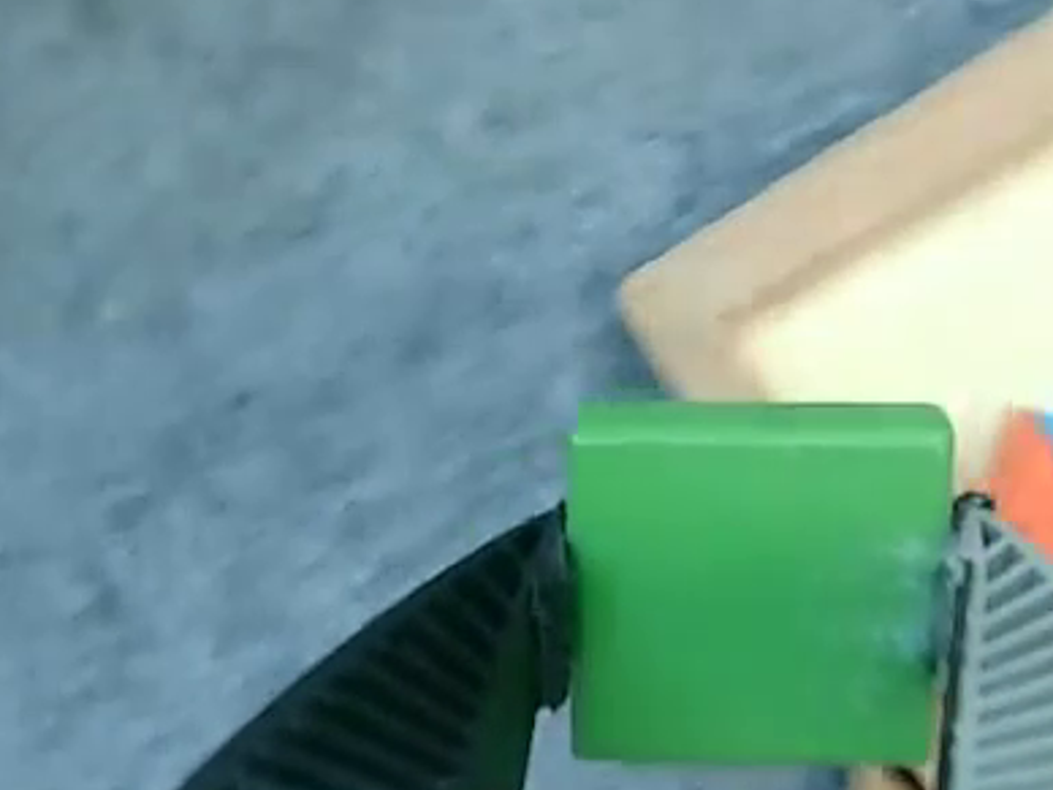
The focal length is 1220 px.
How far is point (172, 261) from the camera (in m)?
0.158
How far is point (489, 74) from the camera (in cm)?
14.7
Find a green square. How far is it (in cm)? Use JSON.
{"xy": [758, 544], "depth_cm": 12.5}
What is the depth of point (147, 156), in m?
0.154
